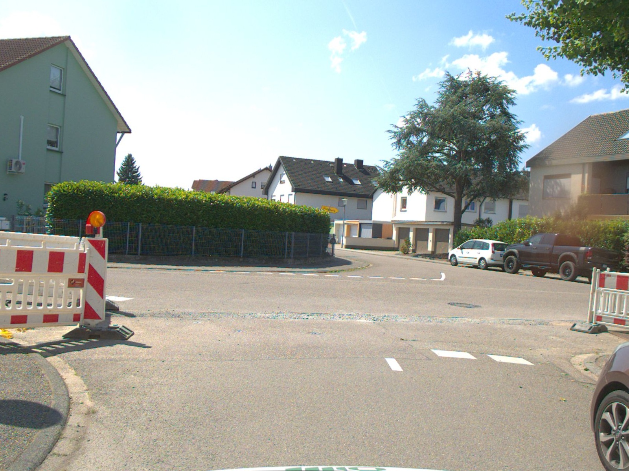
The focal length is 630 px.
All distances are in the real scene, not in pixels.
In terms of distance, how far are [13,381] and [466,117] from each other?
46.4 meters

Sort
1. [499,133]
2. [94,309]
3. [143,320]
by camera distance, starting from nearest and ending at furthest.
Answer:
[94,309], [143,320], [499,133]

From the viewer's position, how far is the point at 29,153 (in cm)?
2927

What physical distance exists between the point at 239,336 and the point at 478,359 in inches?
122

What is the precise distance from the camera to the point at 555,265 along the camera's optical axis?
2928 centimetres

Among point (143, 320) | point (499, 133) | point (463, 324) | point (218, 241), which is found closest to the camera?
point (143, 320)

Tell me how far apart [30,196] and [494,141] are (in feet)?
101

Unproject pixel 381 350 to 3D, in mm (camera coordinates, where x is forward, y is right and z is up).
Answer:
(8165, 856, -1404)

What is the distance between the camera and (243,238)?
80.7ft

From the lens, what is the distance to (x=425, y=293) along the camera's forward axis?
51.4 feet

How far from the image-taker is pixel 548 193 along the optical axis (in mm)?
43279

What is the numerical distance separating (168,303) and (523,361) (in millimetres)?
6155

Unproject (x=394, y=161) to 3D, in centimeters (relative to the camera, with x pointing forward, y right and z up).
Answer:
(4655, 581, 520)

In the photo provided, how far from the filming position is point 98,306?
8.25 m

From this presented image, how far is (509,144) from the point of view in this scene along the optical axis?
4612 centimetres

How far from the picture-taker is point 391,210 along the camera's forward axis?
2810 inches

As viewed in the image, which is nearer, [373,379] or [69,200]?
[373,379]

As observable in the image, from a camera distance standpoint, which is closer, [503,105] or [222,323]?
[222,323]

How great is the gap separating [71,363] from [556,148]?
4254cm

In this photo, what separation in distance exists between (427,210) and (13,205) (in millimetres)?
44586

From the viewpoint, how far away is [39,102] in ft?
97.3

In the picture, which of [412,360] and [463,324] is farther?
[463,324]

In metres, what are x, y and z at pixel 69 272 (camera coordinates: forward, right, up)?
(8.00, -3.11, -0.45)
